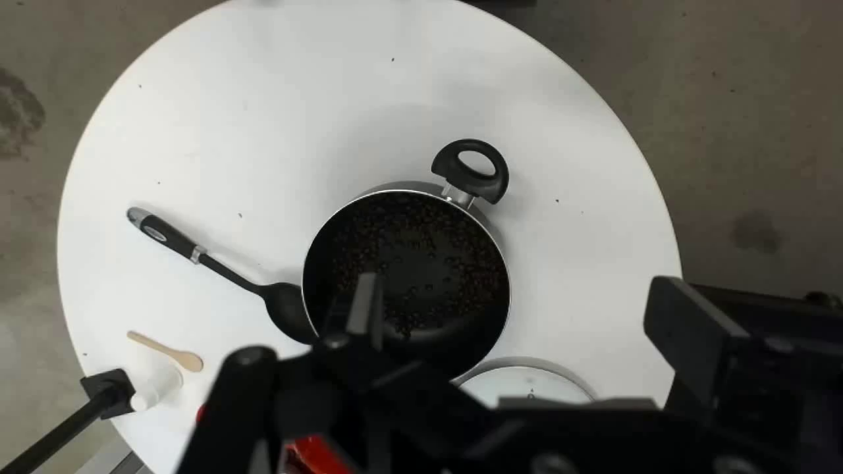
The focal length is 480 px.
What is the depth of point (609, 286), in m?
0.633
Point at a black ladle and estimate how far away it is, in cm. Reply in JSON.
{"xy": [279, 293], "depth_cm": 68.4}
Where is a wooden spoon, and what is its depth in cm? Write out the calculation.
Position in the image: (186, 357)
Endpoints: (138, 333), (201, 367)
Span in pixels = √((201 - 138)² + (367 - 333)²) = 72 px
Physical span ≈ 11.1 cm
Distance = focal length × physical span / span in pixels = 480 × 11.1 / 72 = 74.0 cm
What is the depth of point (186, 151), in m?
0.656
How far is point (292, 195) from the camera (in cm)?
65.6
